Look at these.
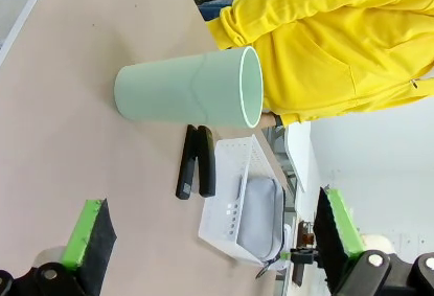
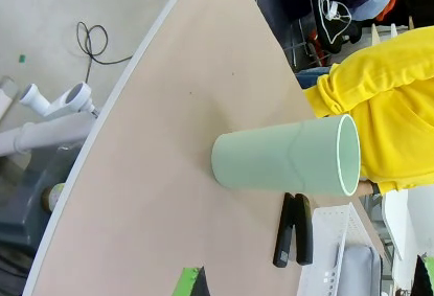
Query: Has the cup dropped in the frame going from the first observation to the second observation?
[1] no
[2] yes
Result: 2
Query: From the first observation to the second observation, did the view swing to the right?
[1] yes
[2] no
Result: 2
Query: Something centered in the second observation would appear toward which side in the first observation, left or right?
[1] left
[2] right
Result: 1
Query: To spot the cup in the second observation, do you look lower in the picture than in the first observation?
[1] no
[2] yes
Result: 2
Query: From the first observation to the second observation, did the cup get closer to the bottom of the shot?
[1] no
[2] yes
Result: 2
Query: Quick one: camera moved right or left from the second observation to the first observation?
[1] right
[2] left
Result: 1
